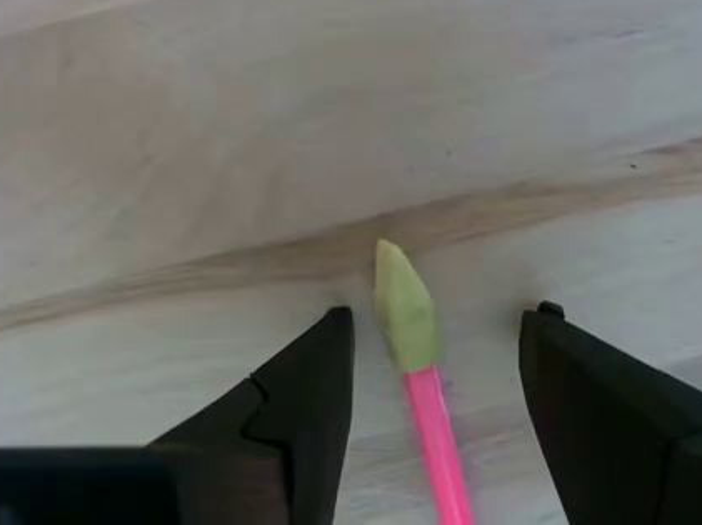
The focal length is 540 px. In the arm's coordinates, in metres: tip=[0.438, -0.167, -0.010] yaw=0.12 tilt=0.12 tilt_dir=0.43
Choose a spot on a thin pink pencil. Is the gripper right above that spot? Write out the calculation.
Thin pink pencil: at (431, 425)
Going straight down, the gripper lands at: (431, 324)
Gap right in the picture ~ 0.000 m
Gap up in the picture ~ -0.020 m
Picture right, in the arm's axes = (cos(yaw), sin(yaw)) = (cos(0.12), sin(0.12)) = (0.993, 0.120)
Picture up, in the arm's axes = (-sin(yaw), cos(yaw)) = (-0.120, 0.993)
Move = gap right * picture right + gap up * picture up = 0.000 * (0.993, 0.120) + (-0.020) * (-0.120, 0.993) = (0.002, -0.020) m
Goal = tip + move = (0.438, -0.167) + (0.002, -0.020) = (0.440, -0.187) m
Distance to move = sqrt(0.002**2 + (-0.020)**2) = 0.02010 m
Lined up (within 0.02 m)? 0.02010 >= 0.02, so no
